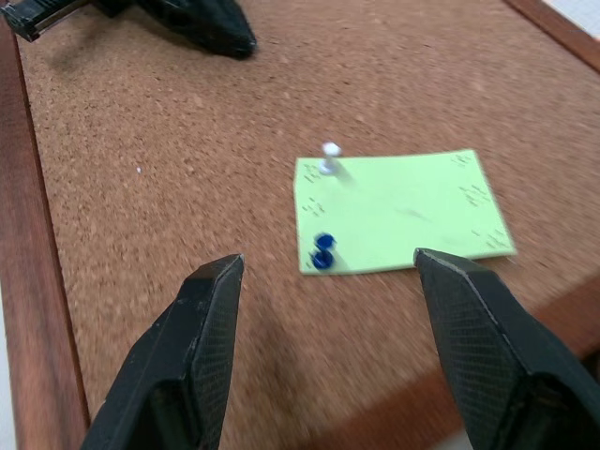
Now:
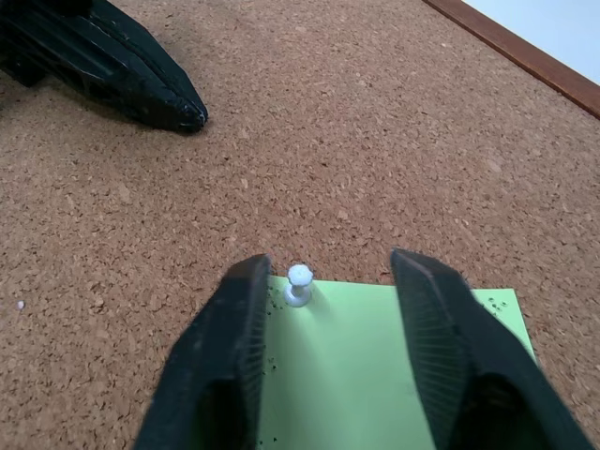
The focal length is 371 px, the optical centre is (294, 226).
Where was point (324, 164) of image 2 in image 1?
[346, 83]
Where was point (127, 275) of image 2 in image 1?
[207, 153]
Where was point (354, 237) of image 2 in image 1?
[368, 133]
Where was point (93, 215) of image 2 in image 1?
[177, 115]
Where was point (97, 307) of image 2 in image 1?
[189, 172]
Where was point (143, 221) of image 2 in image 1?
[214, 120]
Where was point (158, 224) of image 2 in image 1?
[225, 121]
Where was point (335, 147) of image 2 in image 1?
[354, 70]
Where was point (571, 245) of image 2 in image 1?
[530, 143]
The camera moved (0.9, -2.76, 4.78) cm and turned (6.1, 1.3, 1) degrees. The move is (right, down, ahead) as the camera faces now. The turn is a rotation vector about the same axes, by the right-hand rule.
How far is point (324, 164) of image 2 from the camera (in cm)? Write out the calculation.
In image 1: (346, 83)
Lens distortion: small
With the camera's turn undone = (346, 83) rotated by (-6.1, -1.3, -1) degrees = (334, 126)
Disparity in y = 126 - 164 = -38 px
Pixels from centre = 126 - 226 = -100 px
Depth = (focal length · move down - pixels from centre · move ahead) / disparity = (371 · (-2.76) - (-100) · 4.78) / (-38) = (-1023.96 - (-478)) / (-38) = -545.96 / (-38) = 14.4 cm
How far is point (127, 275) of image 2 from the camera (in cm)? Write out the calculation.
In image 1: (207, 153)
Lens distortion: small
With the camera's turn undone = (207, 153) rotated by (-6.1, -1.3, -1) degrees = (199, 195)
Disparity in y = 195 - 275 = -80 px
Pixels from centre = 195 - 226 = -31 px
Depth = (focal length · move down - pixels from centre · move ahead) / disparity = (371 · (-2.76) - (-31) · 4.78) / (-80) = (-1023.96 - (-148.18)) / (-80) = -875.78 / (-80) = 10.9 cm
